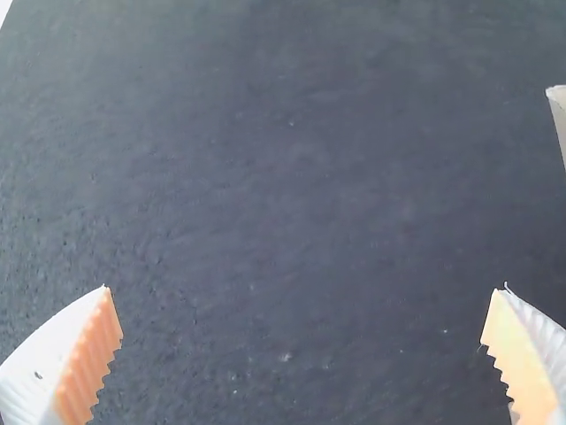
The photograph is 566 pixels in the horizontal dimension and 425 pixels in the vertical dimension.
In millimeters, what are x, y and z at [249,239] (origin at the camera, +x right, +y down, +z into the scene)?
(-34, 11, 305)

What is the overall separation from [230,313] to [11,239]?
189 mm

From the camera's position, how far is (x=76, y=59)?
0.392m

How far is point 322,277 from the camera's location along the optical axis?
29.2 centimetres

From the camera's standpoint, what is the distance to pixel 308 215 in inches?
12.22

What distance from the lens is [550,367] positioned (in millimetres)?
91

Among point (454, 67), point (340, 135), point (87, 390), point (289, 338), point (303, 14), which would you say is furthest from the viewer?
point (303, 14)

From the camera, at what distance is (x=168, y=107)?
35.5 centimetres

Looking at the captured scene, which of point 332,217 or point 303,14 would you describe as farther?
point 303,14

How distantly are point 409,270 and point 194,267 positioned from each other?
0.435 ft

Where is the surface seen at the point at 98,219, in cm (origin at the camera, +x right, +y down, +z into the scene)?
(-14.5, -0.1, 31.6)

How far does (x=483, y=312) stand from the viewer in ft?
0.909

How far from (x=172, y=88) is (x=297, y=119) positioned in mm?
107

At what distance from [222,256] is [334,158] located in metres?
0.100

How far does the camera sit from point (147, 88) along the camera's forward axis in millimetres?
366

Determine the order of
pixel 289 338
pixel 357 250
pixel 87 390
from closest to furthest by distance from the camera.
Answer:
pixel 87 390 < pixel 289 338 < pixel 357 250

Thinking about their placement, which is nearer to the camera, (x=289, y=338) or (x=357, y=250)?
(x=289, y=338)

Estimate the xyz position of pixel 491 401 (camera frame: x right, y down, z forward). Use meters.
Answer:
(0.111, 0.107, 0.252)

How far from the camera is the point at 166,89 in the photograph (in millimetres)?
364

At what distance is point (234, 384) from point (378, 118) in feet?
0.677

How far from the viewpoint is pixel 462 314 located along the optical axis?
0.277 metres

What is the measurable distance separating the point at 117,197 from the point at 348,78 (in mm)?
193

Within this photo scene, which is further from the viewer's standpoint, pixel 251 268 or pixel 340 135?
pixel 340 135
